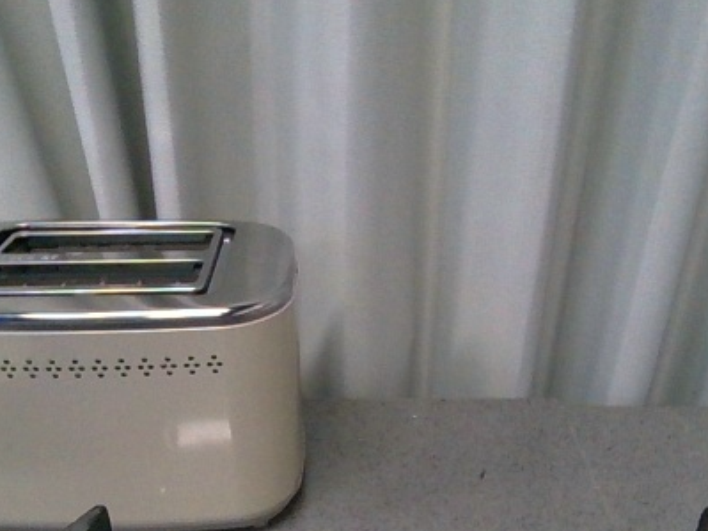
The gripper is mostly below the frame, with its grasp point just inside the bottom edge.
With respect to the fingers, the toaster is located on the left.
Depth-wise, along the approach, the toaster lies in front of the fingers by 0.277 m.
